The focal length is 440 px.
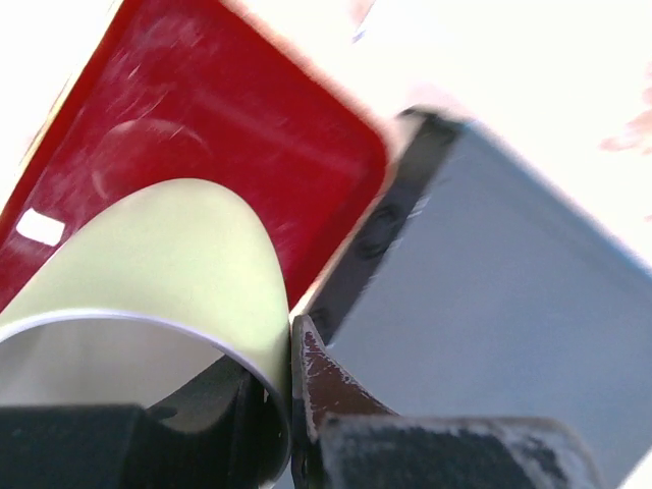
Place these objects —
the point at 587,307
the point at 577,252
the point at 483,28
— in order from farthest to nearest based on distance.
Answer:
the point at 587,307 > the point at 577,252 > the point at 483,28

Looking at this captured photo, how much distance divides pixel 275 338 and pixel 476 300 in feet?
0.74

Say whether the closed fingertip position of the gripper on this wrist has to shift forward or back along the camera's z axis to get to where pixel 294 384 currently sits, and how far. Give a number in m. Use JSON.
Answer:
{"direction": "back", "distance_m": 0.059}

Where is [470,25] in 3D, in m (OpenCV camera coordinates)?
(0.087, -0.133, 0.270)

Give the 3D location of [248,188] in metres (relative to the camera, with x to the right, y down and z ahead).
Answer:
(-0.046, -0.032, 0.253)

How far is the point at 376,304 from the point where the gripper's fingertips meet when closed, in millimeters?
128

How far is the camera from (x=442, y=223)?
264 mm

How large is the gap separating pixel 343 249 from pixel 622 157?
250 millimetres

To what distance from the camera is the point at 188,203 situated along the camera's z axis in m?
0.13

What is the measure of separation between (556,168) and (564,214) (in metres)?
0.06

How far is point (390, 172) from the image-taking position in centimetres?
27.7

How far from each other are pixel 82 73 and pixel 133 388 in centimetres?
15.3

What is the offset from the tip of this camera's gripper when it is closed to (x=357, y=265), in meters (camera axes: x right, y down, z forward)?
(0.033, -0.013, 0.125)

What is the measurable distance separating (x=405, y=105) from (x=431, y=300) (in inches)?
4.85

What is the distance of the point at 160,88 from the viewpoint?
21.7 cm

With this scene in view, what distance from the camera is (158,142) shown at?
0.23 metres

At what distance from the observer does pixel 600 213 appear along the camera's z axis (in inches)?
14.84

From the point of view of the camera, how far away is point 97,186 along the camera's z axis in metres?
0.22

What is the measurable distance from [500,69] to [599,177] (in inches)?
5.55

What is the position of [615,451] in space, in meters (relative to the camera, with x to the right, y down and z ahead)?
(0.295, 0.211, 0.454)

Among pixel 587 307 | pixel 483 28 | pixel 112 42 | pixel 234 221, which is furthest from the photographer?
pixel 587 307

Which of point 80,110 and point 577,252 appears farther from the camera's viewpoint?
point 577,252

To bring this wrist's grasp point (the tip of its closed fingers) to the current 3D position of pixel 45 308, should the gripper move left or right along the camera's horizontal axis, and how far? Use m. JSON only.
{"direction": "left", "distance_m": 0.042}

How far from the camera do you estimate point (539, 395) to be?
1.209 feet

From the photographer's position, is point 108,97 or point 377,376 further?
point 377,376

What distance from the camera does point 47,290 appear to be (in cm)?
9.1

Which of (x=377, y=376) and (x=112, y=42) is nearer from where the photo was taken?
(x=112, y=42)
